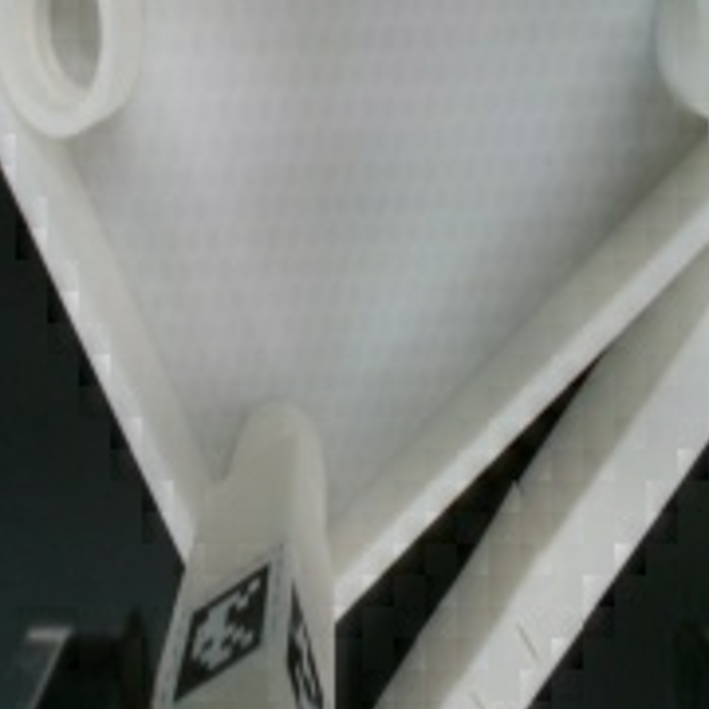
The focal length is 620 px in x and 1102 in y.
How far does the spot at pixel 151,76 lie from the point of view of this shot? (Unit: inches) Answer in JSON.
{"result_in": 7.8}
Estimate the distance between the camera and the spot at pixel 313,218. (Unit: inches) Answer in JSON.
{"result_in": 8.1}
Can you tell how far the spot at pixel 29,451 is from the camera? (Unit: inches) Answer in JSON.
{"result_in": 8.6}
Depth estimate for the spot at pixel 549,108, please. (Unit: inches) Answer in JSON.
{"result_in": 8.0}
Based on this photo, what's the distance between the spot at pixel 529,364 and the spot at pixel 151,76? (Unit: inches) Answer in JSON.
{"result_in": 5.1}
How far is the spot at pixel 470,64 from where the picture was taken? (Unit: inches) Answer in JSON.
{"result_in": 7.8}
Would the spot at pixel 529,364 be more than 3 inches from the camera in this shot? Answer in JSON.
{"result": true}
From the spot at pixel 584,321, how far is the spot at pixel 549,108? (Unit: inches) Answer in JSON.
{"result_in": 1.6}
